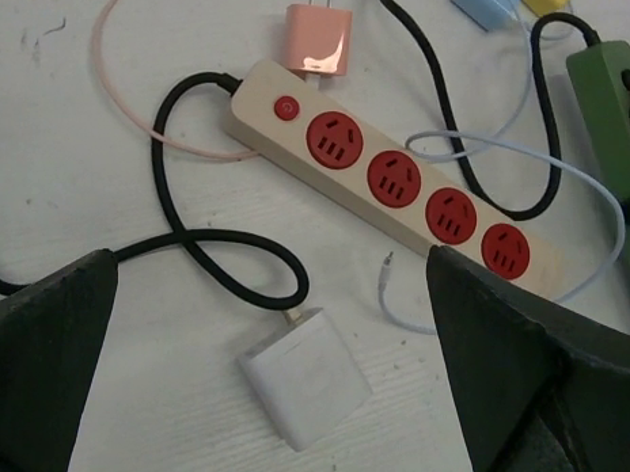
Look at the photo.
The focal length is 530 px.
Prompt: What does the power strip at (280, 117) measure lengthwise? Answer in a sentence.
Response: A ruler laid along the power strip at (280, 117) would read about 9.7 in.

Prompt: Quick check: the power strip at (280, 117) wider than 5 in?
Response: no

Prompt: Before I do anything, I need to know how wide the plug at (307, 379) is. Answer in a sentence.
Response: Edge to edge, the plug at (307, 379) spans 2.1 in.

